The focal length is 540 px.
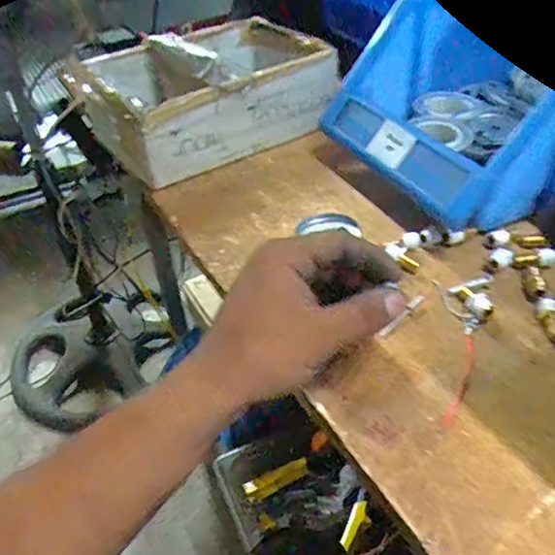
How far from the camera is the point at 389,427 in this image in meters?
0.296

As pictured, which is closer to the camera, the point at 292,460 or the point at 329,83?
the point at 329,83

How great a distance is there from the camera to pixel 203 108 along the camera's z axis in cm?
45.1

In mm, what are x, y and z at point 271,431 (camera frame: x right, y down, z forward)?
(-10, 246, 869)

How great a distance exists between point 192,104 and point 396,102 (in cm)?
19.3

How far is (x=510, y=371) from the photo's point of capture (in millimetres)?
320

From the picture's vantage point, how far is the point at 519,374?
318 millimetres

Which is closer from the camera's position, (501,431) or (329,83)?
(501,431)

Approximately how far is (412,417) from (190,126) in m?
0.297

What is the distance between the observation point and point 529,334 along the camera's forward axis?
34.1 centimetres

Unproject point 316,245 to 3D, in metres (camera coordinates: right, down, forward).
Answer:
(0.021, -0.017, 0.296)

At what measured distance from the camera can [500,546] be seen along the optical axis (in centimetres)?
24.8

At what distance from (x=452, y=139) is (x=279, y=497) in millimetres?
642

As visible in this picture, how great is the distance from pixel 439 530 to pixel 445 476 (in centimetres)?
2.9

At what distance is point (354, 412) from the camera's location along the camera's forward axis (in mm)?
304

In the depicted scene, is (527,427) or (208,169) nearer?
(527,427)

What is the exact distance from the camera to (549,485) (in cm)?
26.9

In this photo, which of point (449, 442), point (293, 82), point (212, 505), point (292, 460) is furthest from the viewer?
point (212, 505)

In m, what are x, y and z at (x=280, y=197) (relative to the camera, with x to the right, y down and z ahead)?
(0.003, -0.073, 0.495)

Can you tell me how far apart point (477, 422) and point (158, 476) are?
17.8 centimetres

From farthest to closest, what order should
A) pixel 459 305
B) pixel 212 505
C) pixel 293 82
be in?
pixel 212 505 > pixel 293 82 > pixel 459 305

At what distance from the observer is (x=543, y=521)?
255 mm

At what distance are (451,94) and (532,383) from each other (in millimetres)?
313
